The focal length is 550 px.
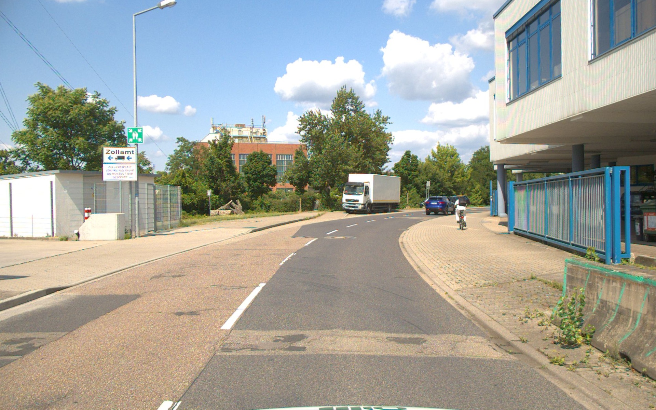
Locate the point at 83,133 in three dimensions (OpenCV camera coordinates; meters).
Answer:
(-19.89, -5.22, 43.97)

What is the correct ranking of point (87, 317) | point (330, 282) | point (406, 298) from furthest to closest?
point (330, 282), point (406, 298), point (87, 317)

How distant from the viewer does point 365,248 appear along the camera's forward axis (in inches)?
714

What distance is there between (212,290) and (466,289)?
4.54 metres

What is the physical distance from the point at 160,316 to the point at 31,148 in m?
41.8

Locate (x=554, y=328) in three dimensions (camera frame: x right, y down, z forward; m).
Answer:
(2.76, 1.51, 6.88)

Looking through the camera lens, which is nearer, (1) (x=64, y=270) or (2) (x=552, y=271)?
(2) (x=552, y=271)

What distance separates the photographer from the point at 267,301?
8639mm

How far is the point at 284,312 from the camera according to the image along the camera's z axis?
25.2ft

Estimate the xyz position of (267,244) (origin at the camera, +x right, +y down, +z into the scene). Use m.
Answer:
(-2.33, 1.43, 19.43)

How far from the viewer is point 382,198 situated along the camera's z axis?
175ft

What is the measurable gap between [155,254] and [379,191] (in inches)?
1483

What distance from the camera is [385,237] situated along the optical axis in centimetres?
2329

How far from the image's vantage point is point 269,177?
227 feet

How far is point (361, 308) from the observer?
26.5 ft

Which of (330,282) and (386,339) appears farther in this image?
(330,282)

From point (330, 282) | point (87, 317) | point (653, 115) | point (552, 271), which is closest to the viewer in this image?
point (87, 317)

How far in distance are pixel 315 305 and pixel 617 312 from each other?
410cm

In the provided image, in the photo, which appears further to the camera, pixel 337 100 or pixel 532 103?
pixel 337 100

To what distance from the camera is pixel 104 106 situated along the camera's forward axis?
45031 millimetres

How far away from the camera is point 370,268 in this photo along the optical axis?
41.7 feet

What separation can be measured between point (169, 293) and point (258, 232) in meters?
17.0

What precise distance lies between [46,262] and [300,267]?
635cm
